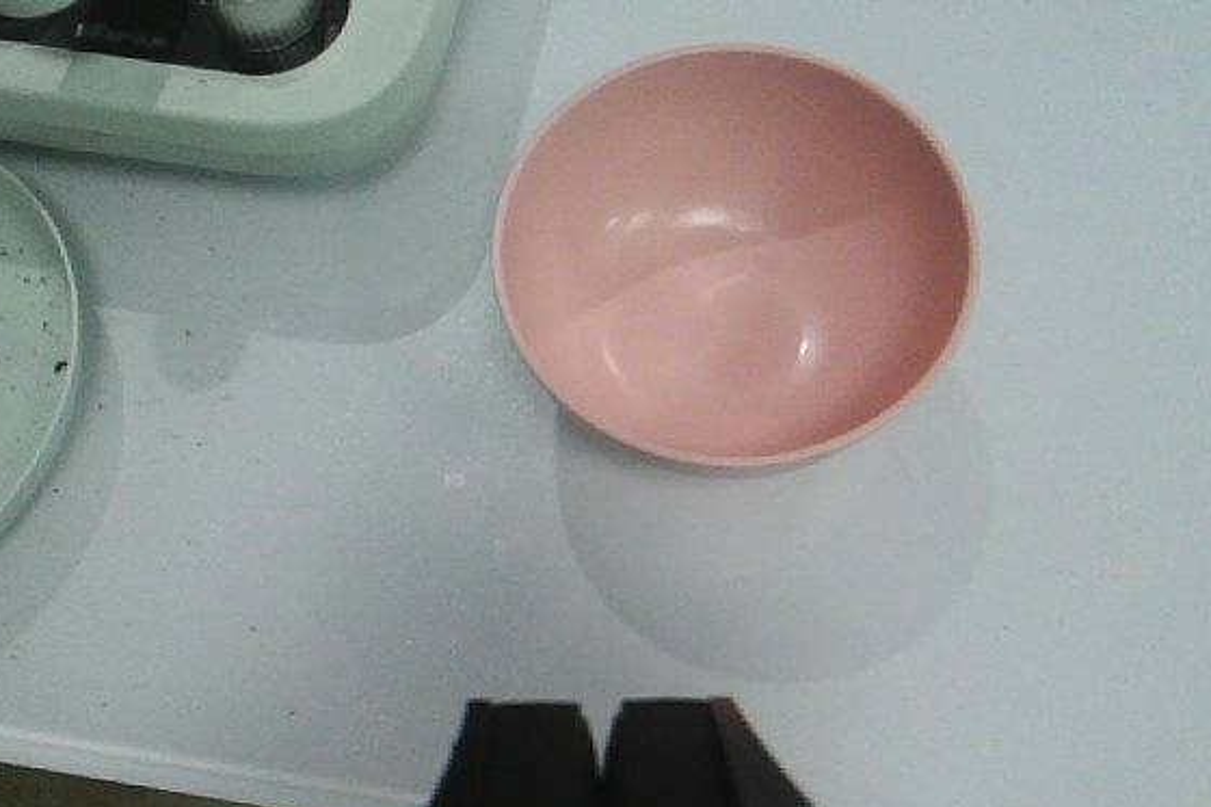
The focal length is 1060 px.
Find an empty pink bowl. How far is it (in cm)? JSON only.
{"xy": [740, 249], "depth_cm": 35.0}
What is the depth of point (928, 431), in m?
0.341
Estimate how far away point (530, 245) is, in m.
0.334
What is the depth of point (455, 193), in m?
0.379
